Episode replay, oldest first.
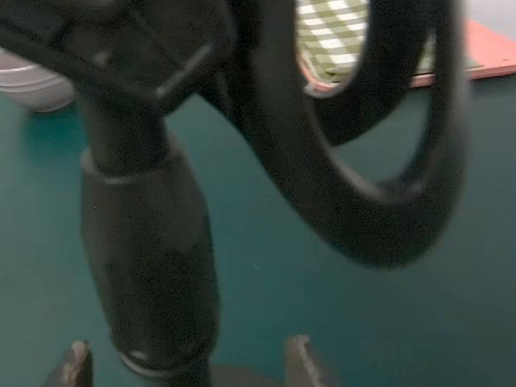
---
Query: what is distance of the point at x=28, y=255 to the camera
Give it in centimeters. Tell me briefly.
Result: Approximately 27.5 cm.
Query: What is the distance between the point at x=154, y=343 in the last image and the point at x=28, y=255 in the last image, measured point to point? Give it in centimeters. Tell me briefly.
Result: ~24.6 cm
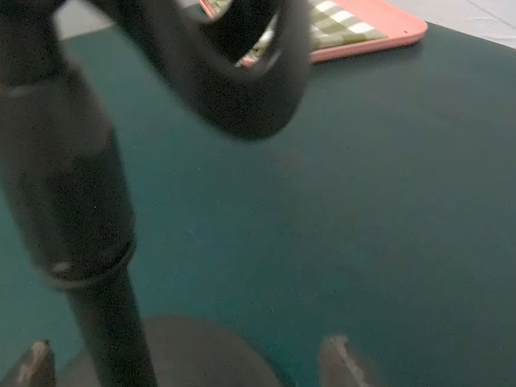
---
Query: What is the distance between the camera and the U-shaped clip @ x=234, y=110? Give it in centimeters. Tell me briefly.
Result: Roughly 6.7 cm.
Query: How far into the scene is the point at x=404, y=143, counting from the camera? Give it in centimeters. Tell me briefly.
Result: 34.9 cm, roughly.
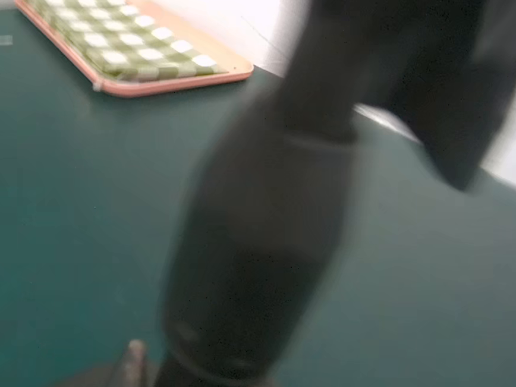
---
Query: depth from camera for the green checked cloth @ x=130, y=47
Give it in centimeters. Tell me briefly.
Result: Estimated at 46.3 cm.
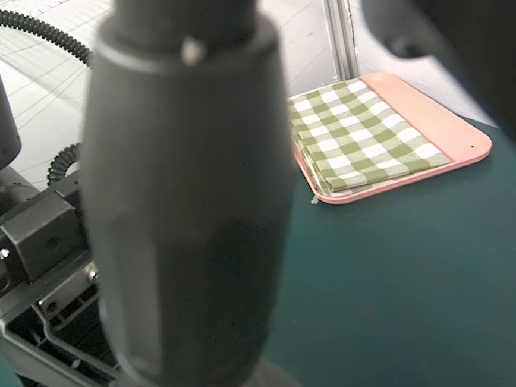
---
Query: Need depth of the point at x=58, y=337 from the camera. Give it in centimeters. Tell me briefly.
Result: It's 14.9 cm away.
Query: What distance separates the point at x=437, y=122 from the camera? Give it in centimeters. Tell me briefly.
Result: Roughly 61.3 cm from the viewpoint.
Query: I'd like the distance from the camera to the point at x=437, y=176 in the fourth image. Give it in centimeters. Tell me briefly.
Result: Roughly 55.5 cm.
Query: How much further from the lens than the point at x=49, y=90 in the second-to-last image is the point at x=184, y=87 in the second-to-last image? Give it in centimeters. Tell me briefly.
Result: 8.3 cm farther.
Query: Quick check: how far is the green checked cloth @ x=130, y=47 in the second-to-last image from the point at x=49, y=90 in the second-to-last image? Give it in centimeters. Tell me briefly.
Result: Estimated: 13.5 cm.
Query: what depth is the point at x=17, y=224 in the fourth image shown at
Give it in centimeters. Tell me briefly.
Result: Estimated at 15.7 cm.
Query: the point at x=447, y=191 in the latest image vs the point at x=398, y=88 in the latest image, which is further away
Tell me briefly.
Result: The point at x=398, y=88 in the latest image, I'd say.
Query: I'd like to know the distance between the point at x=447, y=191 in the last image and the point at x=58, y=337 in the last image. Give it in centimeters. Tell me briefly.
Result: Just about 48.6 cm.
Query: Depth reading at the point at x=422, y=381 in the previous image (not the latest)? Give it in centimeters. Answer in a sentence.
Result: The point at x=422, y=381 in the previous image (not the latest) sits about 25.9 cm away.
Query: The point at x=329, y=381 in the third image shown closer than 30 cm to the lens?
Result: Yes.
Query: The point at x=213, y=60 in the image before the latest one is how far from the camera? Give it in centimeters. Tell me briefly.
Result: 49.8 cm from the camera.
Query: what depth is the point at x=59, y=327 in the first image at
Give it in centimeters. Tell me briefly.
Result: 23.2 cm or so.
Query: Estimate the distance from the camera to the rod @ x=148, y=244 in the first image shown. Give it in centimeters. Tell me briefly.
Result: It's 6.8 cm away.
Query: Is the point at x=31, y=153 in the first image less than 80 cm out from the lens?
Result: Yes.
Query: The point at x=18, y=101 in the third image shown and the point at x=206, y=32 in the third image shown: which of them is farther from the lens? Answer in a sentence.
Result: The point at x=206, y=32 in the third image shown is the more distant one.
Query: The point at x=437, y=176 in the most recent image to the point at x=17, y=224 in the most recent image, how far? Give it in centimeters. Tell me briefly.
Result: Straight line: 51.1 cm.
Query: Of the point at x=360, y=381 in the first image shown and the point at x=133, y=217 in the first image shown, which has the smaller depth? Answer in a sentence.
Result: Pretty sure it's the point at x=133, y=217 in the first image shown.
